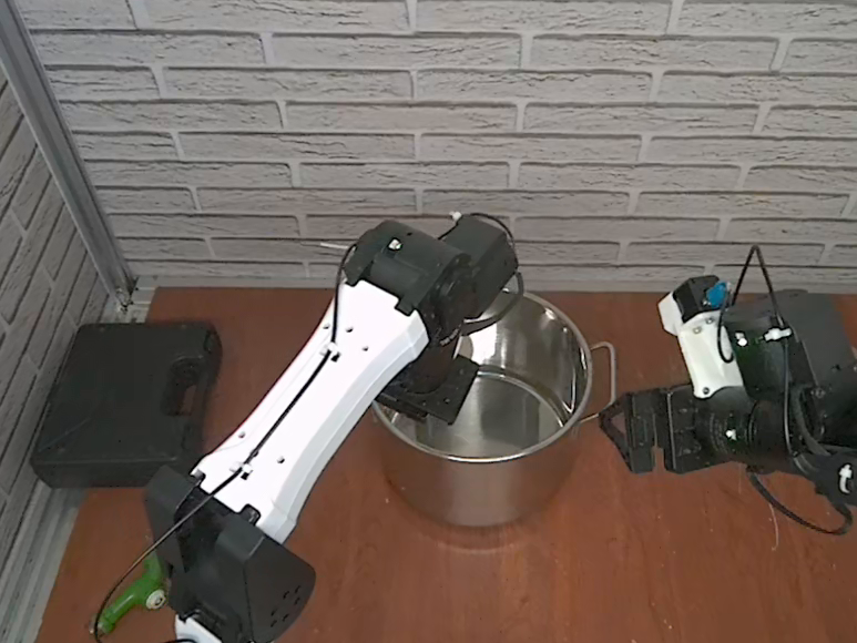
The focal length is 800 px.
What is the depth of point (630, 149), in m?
1.087
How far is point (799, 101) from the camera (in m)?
1.030
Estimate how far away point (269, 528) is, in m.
0.504
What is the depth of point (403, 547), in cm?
96.2
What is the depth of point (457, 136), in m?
1.073
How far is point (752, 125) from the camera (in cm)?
105.8
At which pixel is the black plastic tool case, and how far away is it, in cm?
(128, 409), 101.2 cm
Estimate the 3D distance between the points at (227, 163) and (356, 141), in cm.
18.4
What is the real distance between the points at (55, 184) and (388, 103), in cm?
46.3
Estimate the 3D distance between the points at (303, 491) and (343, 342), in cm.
10.4
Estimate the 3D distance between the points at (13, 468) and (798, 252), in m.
1.129
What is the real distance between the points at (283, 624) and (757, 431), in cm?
35.8
